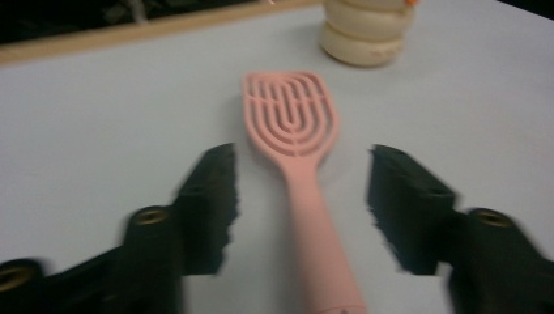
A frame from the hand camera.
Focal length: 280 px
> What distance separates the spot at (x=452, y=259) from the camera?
2.7 inches.
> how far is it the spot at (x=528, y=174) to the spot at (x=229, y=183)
10.7 inches.
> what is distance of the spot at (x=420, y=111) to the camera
11.3 inches.
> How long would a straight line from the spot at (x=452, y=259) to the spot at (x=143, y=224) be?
3.0 inches.
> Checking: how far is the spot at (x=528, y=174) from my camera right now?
9.4 inches.
